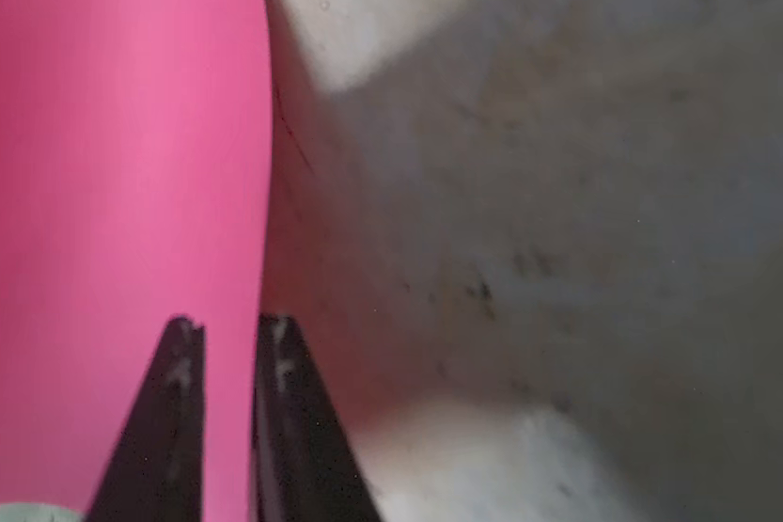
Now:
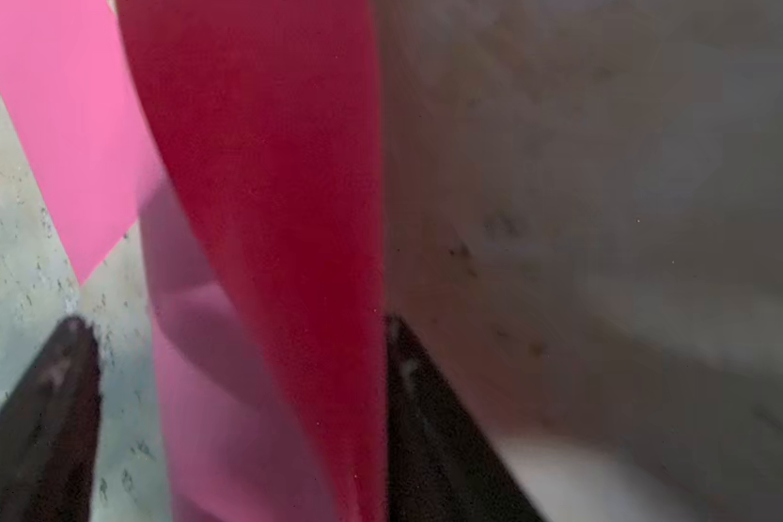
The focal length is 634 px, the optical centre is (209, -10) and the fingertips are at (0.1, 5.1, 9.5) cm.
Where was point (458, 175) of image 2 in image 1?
[487, 205]
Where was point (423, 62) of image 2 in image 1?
[458, 78]
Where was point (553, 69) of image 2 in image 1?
[614, 88]
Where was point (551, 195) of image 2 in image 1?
[598, 231]
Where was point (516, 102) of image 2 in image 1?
[566, 126]
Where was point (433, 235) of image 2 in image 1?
[450, 272]
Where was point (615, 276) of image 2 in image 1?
[665, 326]
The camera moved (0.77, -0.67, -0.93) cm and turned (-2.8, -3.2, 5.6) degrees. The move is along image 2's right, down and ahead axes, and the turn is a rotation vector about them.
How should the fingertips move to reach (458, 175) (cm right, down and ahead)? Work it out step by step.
In image 1: (487, 205)
Lens distortion: small
With the camera's turn undone = (487, 205) rotated by (2.8, 3.2, -5.6) degrees = (545, 146)
Parallax in x = 545 - 458 = 87 px
Pixels from centre = 545 - 209 = 336 px
Depth = (focal length * move right - pixels from centre * move ahead) / parallax = (634 * 0.77 - 336 * (-0.93)) / 87 = (488.18 - (-312.48)) / 87 = 800.66 / 87 = 9.2 cm
Right of the camera: about 3.6 cm
Down from the camera: about 2.5 cm
From the fingertips = (right, down, depth) - fingertips = (3.6, 2.5, 9.2) - (0.1, 5.1, 9.5) = (3.5, -2.6, -0.3) cm
Between the fingers? no
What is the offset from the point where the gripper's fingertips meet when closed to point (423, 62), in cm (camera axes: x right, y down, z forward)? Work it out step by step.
In image 1: (458, 78)
Lens distortion: small
With the camera's turn undone = (458, 78) rotated by (2.8, 3.2, -5.6) degrees = (505, 22)
Parallax in x = 505 - 423 = 82 px
Pixels from centre = 505 - 209 = 296 px
Depth = (focal length * move right - pixels from centre * move ahead) / parallax = (634 * 0.77 - 296 * (-0.93)) / 82 = (488.18 - (-275.28)) / 82 = 763.46 / 82 = 9.3 cm
Right of the camera = (x - centre x) * depth / focal length = (423 - 209) * 9.3 / 634 = 3.1 cm
Down from the camera = (y - centre y) * depth / focal length = (62 - (-10)) * 9.3 / 634 = 1.1 cm
From the fingertips = (right, down, depth) - fingertips = (3.1, 1.1, 9.3) - (0.1, 5.1, 9.5) = (3.0, -4.0, -0.2) cm
Between the fingers? no
